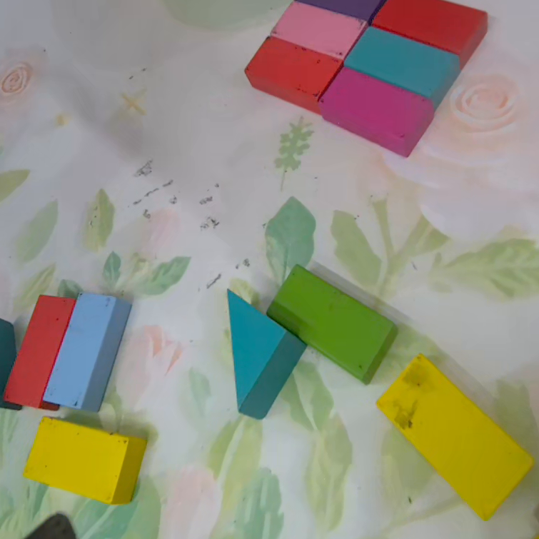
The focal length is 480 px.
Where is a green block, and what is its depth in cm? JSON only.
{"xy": [321, 314], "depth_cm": 23.4}
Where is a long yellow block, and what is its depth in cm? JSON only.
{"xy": [455, 435], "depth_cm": 19.7}
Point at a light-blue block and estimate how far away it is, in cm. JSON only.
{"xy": [83, 364], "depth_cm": 26.4}
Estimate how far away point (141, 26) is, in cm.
37.7
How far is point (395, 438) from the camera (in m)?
0.218
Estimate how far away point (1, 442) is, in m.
0.281
